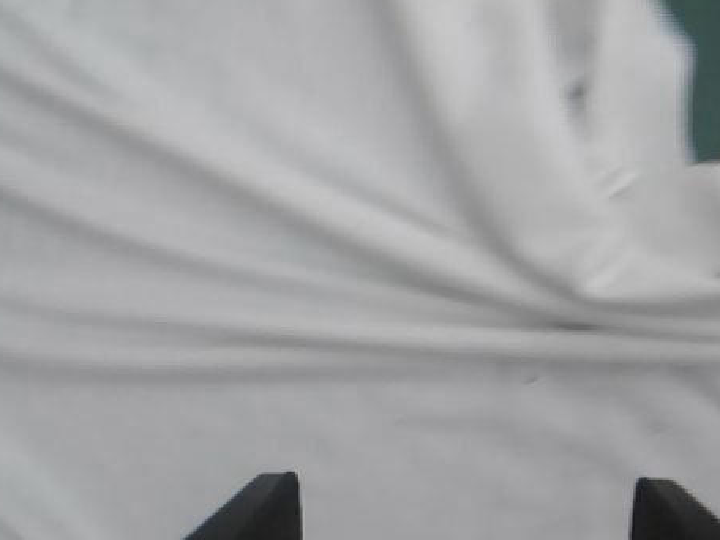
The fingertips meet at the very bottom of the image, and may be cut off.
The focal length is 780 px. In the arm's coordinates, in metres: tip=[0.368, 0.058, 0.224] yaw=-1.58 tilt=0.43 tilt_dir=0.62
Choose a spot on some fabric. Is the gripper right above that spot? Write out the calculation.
Fabric: at (397, 245)
Spot straight below the gripper: (570, 415)
Offset right in the picture: about -0.063 m
Offset up in the picture: about 0.057 m
Picture right, in the arm's axes = (cos(yaw), sin(yaw)) = (cos(-1.58), sin(-1.58)) = (-0.009, -1.000)
Picture up, in the arm's axes = (-sin(yaw), cos(yaw)) = (1.000, -0.009)
Move = offset right * picture right + offset up * picture up = -0.063 * (-0.009, -1.000) + 0.057 * (1.000, -0.009) = (0.058, 0.062) m
Target = tip + move = (0.368, 0.058) + (0.058, 0.062) = (0.426, 0.120) m
Length of the move = sqrt(0.058^2 + 0.062^2) = 0.085 m
Lined up (within 0.02 m)? 0.085 >= 0.02, so no
